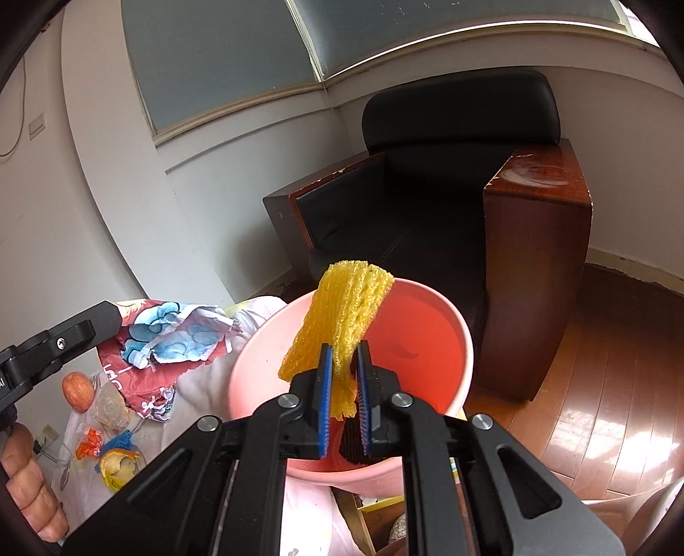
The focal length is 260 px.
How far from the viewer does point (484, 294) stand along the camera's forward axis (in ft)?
1.481

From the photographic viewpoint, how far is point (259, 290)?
132.8 cm

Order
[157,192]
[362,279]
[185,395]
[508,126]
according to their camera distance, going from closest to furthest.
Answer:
[362,279]
[185,395]
[508,126]
[157,192]

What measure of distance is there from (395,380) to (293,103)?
4.692ft

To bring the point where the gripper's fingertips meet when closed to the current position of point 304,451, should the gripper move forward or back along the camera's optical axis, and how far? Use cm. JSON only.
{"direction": "back", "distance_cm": 6.4}

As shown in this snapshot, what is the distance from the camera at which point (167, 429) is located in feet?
0.772

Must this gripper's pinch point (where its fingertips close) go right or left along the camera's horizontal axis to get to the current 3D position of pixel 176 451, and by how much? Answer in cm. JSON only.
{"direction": "left", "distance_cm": 4.6}

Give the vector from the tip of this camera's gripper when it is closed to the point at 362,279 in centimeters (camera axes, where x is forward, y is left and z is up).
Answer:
(-0.1, -0.8, 3.8)

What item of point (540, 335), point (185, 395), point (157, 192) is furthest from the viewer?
point (157, 192)

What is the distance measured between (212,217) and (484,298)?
111.2 cm

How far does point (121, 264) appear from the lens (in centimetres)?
74.1

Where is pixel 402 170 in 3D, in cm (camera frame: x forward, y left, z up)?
(92.1, -22.6, 42.3)

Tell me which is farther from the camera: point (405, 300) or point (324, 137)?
point (324, 137)

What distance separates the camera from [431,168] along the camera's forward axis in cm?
83.3

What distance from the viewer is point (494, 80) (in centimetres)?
57.1

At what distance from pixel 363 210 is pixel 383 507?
2.917ft

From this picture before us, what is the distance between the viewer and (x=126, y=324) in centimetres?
10.3

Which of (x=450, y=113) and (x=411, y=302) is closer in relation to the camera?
(x=411, y=302)

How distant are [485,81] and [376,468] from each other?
3.363ft

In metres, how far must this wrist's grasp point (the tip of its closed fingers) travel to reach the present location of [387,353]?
0.237

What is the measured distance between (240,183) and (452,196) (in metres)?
0.923

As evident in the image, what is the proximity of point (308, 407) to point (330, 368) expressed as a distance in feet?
0.075

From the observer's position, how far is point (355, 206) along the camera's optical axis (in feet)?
2.983

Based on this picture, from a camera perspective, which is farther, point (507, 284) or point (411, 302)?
point (507, 284)

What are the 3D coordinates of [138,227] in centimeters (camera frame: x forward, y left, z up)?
(68.3, 69.9, 18.5)

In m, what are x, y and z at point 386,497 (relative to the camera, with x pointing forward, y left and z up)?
(0.265, -0.059, -0.292)

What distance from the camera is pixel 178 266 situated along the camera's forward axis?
32.23 inches
